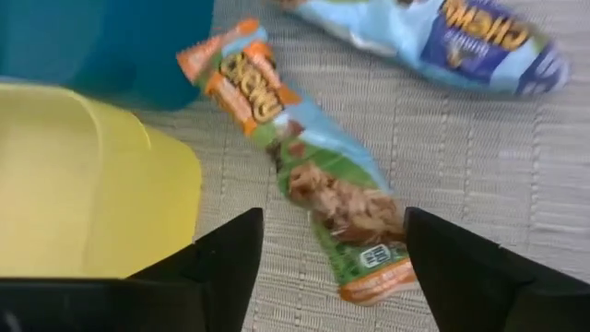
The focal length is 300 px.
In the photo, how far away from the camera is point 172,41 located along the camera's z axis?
4.91 inches

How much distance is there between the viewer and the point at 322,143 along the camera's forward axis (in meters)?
0.12

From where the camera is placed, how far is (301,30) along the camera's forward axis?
14.3 centimetres

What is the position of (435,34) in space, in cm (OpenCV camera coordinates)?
(5.3, -5.1, 11.3)

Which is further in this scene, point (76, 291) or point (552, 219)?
point (552, 219)

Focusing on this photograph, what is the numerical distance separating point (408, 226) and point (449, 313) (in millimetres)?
30

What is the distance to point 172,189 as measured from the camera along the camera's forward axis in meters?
0.14

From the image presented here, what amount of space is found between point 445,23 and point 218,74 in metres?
0.09

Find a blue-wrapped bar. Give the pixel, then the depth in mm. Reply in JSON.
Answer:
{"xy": [453, 41], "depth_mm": 111}

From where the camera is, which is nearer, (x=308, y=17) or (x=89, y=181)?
(x=308, y=17)

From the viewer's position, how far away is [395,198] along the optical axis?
0.13 metres

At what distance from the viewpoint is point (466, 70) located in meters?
0.11

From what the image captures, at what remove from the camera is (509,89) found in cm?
11.0

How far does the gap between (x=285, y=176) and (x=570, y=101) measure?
4.69 inches

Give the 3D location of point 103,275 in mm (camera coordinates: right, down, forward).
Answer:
(-66, 36, 100)

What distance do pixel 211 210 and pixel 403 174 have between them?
92 mm

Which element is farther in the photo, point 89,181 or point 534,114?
point 89,181

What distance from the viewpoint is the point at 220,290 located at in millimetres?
67
